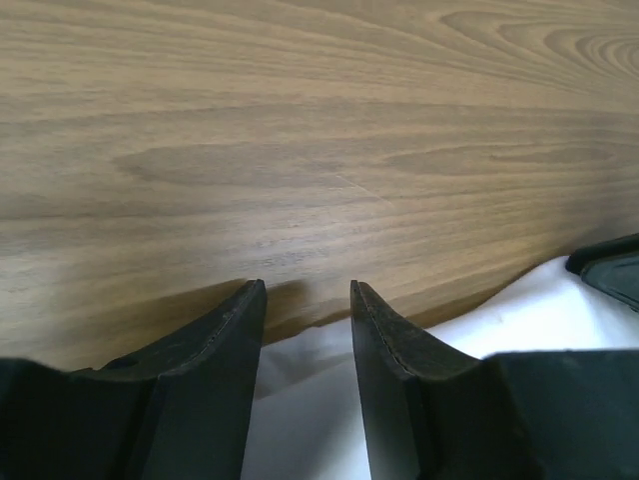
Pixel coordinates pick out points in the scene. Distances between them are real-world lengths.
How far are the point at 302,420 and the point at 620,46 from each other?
341 mm

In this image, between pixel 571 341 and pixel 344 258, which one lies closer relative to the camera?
pixel 344 258

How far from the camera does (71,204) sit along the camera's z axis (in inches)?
4.85

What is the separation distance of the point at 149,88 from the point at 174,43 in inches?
0.77

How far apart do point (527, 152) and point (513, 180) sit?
2.3cm

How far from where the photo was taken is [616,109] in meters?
0.282

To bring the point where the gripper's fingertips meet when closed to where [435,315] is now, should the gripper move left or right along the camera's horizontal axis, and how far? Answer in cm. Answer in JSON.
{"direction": "right", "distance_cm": 6.2}

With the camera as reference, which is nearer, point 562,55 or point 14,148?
point 14,148

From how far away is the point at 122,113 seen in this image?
0.428 ft

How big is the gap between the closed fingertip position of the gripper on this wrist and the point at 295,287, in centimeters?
1.1

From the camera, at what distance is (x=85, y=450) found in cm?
4.4

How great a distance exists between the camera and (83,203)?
12.5 centimetres

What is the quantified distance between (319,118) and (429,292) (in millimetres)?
98

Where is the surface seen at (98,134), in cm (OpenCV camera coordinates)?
(-7.3, -3.6, 12.7)

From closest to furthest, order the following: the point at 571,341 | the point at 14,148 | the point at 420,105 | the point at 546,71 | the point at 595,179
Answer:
the point at 14,148 → the point at 420,105 → the point at 571,341 → the point at 546,71 → the point at 595,179

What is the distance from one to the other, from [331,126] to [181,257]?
0.083 metres

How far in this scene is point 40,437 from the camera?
3.7 centimetres

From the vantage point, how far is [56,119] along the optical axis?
4.79 inches

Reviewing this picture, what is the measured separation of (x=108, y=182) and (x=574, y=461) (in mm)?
139

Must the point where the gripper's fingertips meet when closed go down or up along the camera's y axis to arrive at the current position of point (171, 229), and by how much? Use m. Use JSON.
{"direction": "up", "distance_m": 0.022}

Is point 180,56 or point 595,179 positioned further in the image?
point 595,179

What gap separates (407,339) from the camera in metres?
0.087

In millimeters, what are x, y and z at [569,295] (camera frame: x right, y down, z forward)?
(141, 28, 220)

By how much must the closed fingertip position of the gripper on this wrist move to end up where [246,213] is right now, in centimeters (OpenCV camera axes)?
(-2.3, -2.9, 0.0)

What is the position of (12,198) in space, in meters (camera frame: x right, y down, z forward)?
(-0.093, -0.014, 0.116)

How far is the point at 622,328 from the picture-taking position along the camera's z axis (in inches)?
9.26

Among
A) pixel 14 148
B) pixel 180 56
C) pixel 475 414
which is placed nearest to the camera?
pixel 475 414
